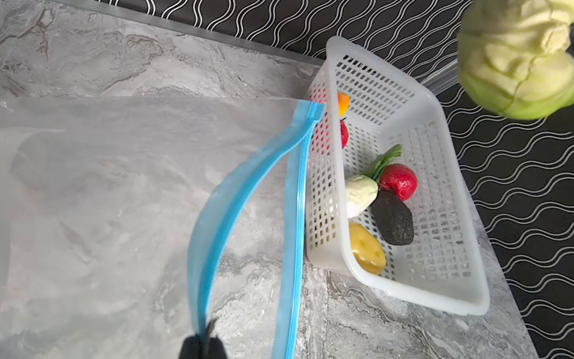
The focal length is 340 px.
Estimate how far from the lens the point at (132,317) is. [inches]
12.6 in
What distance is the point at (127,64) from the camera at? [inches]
16.1 in
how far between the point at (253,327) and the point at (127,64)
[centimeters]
34.8 cm
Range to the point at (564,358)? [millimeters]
798 mm
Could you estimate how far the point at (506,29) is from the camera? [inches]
10.5 in
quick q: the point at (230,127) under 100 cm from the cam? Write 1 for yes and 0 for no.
1
